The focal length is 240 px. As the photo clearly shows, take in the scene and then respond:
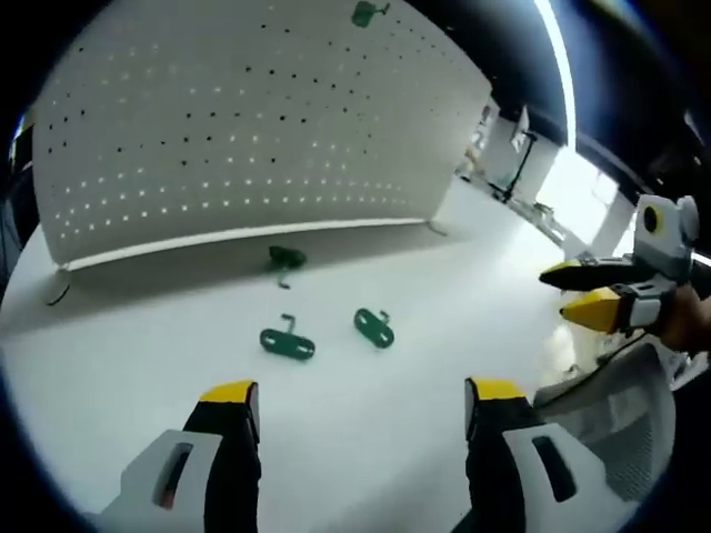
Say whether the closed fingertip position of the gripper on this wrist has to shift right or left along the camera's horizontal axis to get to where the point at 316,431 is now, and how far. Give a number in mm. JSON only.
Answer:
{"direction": "left", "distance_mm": 28}

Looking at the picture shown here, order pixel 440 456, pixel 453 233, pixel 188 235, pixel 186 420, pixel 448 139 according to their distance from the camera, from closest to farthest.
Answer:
pixel 186 420
pixel 440 456
pixel 188 235
pixel 448 139
pixel 453 233

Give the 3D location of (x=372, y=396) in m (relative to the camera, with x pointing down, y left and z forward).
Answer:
(0.101, -0.011, 0.172)

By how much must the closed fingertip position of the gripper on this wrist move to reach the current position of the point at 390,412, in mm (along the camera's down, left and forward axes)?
(62, -27, 40)

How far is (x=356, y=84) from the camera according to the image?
22.1 centimetres

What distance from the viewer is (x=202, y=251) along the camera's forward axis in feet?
0.764

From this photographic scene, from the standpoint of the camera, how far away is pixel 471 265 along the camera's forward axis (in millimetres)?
425

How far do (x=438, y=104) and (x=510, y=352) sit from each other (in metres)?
0.396

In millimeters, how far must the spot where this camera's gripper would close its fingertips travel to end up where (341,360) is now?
73

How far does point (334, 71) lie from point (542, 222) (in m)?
3.346

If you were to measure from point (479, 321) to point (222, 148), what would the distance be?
38.0cm

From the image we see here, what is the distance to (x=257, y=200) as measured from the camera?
260mm

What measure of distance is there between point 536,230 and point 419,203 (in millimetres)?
1436

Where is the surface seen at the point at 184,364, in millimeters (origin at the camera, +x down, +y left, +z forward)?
(72, 135, 136)

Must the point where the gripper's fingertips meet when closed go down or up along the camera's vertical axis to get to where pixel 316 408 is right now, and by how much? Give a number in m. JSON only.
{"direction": "down", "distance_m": 0.050}

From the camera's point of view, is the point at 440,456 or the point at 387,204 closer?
the point at 440,456

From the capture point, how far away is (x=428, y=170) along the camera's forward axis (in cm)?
40.8

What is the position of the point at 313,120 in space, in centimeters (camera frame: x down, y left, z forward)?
(-17.5, 5.3, 23.1)

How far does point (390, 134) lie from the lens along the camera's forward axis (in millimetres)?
305

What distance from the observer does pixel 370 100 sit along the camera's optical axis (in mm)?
247

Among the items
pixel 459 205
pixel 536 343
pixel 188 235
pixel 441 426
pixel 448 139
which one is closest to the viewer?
pixel 441 426

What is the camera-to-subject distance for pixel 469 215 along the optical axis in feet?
2.458

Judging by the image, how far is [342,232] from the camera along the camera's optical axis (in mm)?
364

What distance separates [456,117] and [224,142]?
15.29 inches

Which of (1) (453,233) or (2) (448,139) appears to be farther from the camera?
(1) (453,233)

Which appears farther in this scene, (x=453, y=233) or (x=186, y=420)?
(x=453, y=233)

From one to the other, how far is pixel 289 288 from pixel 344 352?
9.0cm
